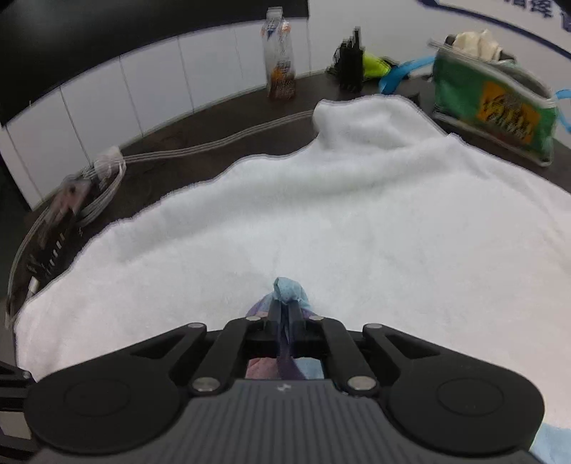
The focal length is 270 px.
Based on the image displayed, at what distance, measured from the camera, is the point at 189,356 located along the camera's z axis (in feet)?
0.236

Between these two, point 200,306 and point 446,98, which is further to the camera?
point 446,98

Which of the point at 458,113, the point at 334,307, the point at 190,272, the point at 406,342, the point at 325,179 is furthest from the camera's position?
the point at 458,113

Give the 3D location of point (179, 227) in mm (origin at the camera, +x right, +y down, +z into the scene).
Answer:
(-120, -16, 286)

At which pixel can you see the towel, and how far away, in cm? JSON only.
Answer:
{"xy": [357, 221], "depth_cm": 29.1}

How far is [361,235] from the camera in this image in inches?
10.78

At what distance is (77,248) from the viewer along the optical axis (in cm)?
29.8

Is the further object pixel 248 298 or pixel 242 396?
pixel 248 298

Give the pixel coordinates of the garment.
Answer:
[289,290]

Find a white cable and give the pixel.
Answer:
(214, 143)

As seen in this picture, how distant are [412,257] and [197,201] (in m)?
0.240

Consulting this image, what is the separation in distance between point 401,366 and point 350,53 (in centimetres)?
66.8

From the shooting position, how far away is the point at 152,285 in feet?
0.847

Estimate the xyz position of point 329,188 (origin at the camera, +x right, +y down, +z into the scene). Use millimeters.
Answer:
(52, -62, 302)

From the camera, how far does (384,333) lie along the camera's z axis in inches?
3.37

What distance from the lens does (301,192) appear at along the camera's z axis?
0.984 feet

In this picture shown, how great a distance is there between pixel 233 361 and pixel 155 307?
0.207 metres

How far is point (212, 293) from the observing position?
0.242 meters

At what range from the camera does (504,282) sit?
19.7cm

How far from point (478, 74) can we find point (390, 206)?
1.173 feet
